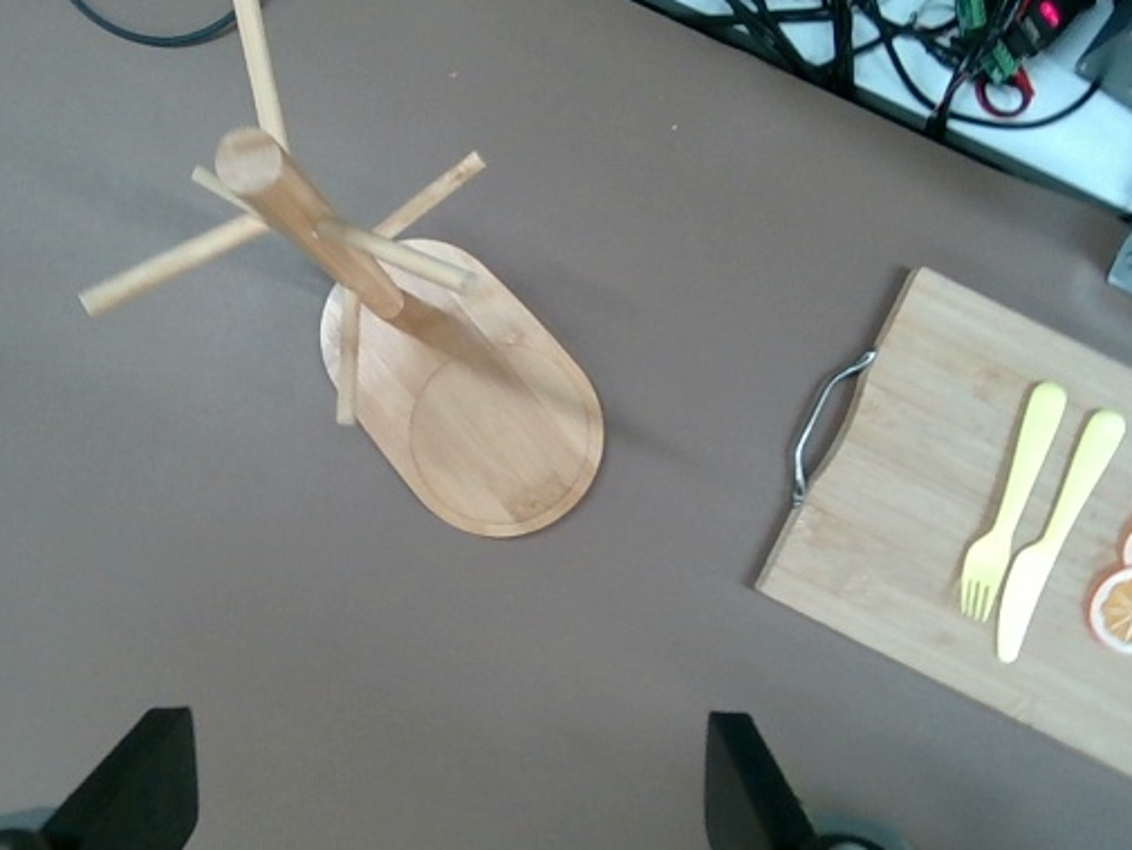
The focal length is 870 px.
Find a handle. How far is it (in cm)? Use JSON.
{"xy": [1047, 400], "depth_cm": 55.6}
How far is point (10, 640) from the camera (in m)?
0.60
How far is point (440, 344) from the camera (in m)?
0.58
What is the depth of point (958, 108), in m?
0.59
